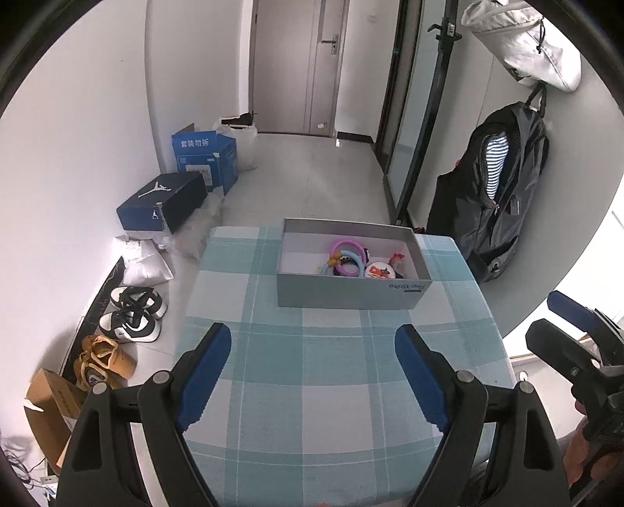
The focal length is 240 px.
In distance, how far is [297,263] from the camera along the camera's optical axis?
1.103 ft

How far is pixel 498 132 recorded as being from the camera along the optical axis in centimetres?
30.6

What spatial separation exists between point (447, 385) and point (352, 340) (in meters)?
0.207

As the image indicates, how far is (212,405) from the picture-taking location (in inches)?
7.78

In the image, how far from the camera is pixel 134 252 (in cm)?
73.3

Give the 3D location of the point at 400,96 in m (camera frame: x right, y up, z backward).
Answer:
(0.653, 1.253, -1.355)

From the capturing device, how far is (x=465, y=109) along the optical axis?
56.8 cm

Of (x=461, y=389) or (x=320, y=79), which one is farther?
(x=320, y=79)

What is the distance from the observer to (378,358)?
25.2 centimetres

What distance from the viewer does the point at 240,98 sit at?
1784 mm

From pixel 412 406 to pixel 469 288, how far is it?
0.222 m

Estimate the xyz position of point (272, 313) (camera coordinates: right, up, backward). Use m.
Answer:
(-0.046, -0.057, -0.281)

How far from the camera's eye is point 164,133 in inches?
36.27

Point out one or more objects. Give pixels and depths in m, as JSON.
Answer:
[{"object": "pale grey tiled floor", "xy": [332, 176], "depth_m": 1.479}]

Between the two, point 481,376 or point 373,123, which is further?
point 373,123

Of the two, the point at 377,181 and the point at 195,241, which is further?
the point at 377,181

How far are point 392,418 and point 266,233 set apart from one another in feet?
1.028

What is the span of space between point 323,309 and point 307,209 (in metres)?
0.957
